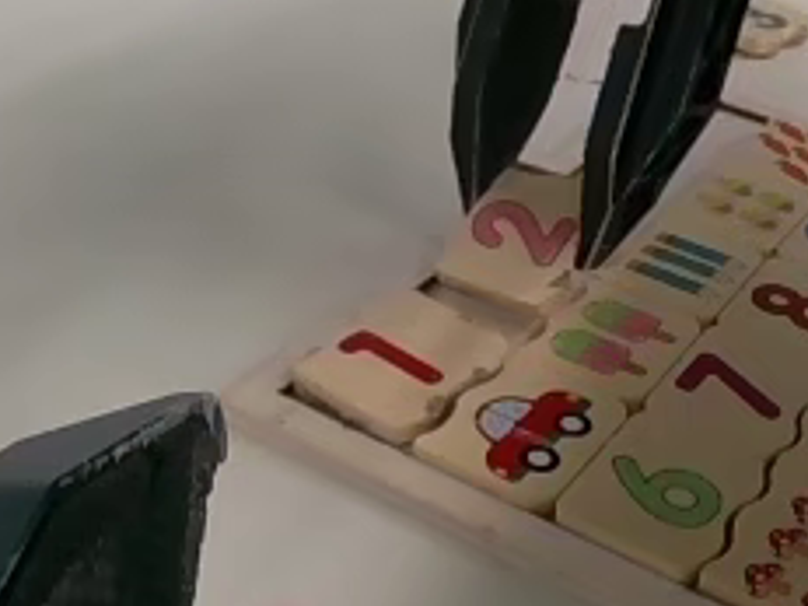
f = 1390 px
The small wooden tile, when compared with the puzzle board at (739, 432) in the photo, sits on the left.
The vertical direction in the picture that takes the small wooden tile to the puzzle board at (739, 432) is down.
